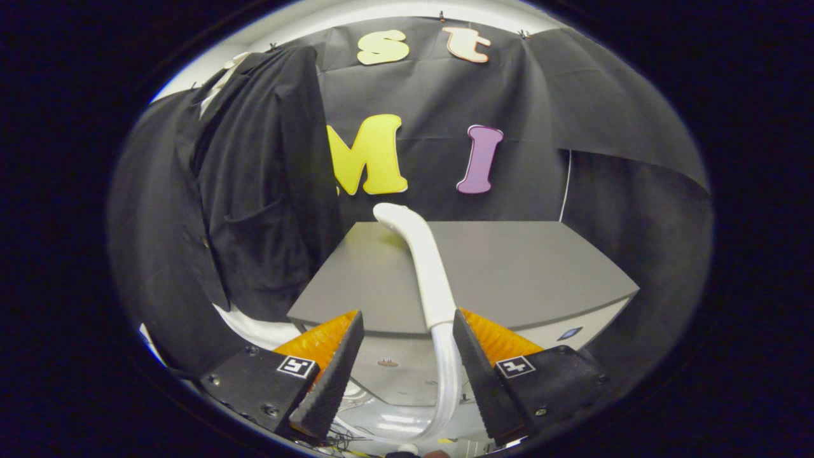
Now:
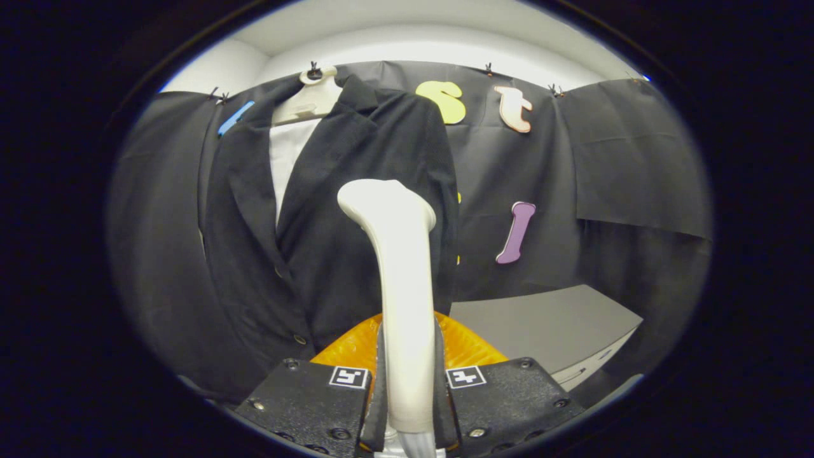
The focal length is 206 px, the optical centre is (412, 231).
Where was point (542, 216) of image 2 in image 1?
[515, 145]
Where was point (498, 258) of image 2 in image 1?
[460, 187]
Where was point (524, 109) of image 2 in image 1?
[479, 44]
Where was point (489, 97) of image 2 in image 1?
[438, 37]
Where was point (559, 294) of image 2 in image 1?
[515, 222]
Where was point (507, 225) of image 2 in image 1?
[465, 150]
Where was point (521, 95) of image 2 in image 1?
[476, 34]
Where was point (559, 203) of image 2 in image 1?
[533, 129]
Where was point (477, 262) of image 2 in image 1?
[432, 189]
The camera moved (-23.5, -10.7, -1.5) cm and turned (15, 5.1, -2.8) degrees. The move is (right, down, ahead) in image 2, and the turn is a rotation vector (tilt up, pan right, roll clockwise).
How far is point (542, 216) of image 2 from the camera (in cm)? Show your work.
Same point in image 1: (515, 145)
Lens distortion: too large to triangulate
Depth ≈ 75.6 cm
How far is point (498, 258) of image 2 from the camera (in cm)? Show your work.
Same point in image 1: (460, 187)
Lens distortion: too large to triangulate
Depth ≈ 77.4 cm
